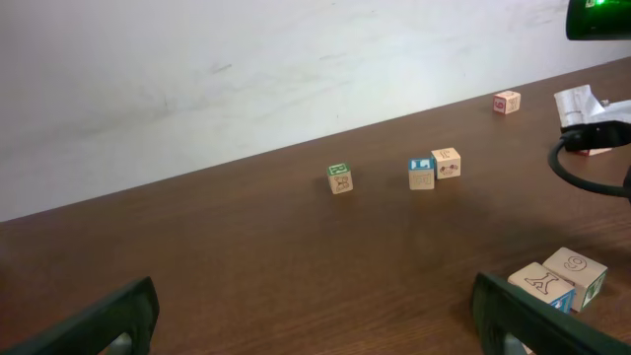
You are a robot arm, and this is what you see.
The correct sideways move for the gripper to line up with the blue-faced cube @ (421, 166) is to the right.
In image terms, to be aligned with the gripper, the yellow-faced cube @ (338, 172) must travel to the left.
